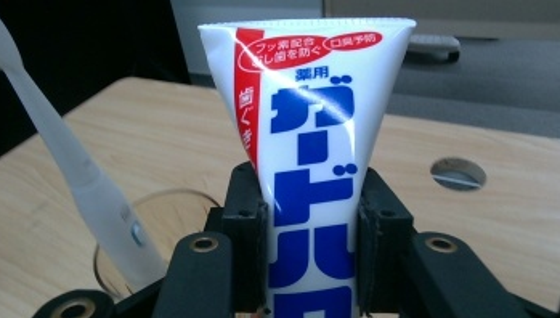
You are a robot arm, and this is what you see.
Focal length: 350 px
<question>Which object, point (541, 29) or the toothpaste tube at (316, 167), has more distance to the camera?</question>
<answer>Point (541, 29) is further.</answer>
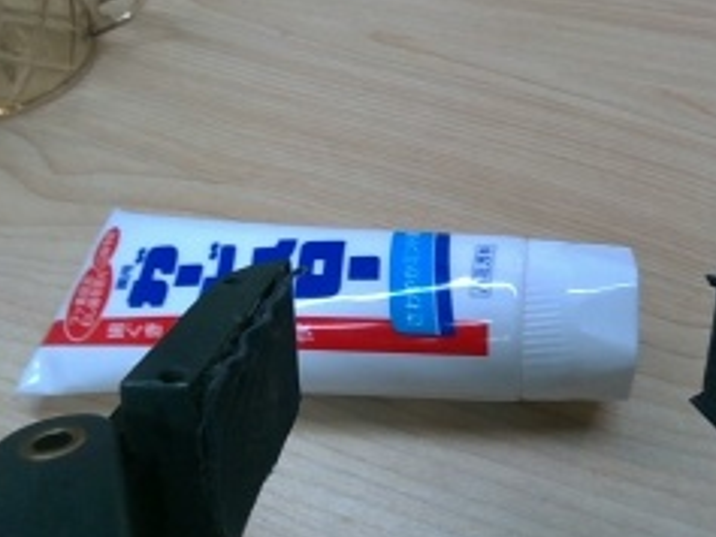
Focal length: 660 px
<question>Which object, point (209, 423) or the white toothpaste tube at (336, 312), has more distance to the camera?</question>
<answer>The white toothpaste tube at (336, 312) is further.</answer>
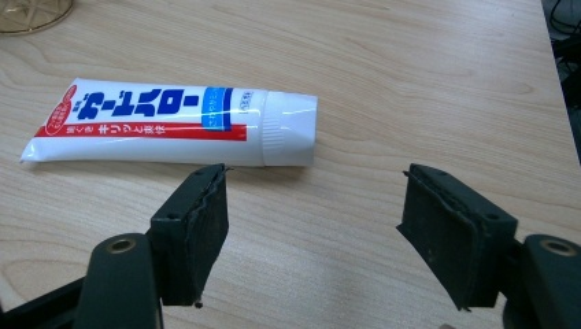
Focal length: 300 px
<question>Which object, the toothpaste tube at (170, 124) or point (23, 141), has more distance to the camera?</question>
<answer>Point (23, 141) is further.</answer>
